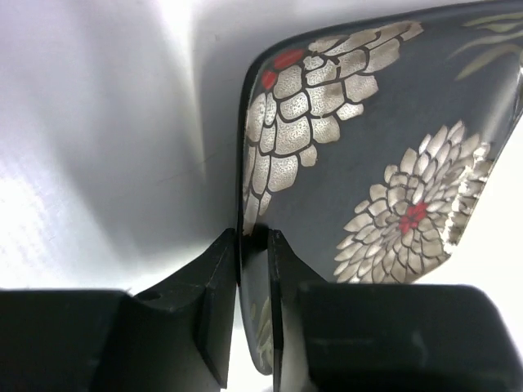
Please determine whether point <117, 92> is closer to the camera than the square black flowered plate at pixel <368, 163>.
yes

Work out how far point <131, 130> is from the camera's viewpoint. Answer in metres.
Maybe 0.101 m.

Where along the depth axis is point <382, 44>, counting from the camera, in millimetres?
I'd estimate 126 mm.

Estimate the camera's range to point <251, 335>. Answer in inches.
It's roughly 6.9 in from the lens.

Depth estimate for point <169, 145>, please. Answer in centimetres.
Its depth is about 11.0 cm.

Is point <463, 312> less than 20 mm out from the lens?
no

